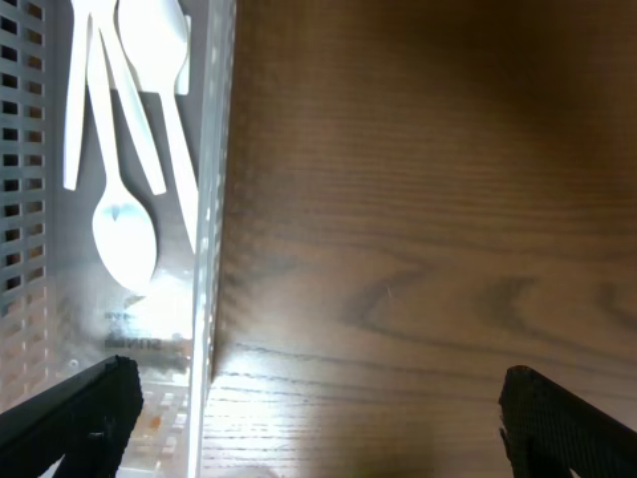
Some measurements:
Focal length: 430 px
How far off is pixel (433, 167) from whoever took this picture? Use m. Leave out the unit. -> 0.273
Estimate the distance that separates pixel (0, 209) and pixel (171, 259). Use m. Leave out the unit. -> 0.093
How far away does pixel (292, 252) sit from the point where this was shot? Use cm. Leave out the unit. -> 27.9
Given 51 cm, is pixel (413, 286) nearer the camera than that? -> yes
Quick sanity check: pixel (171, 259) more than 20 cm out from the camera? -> yes
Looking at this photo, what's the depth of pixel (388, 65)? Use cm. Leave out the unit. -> 26.1
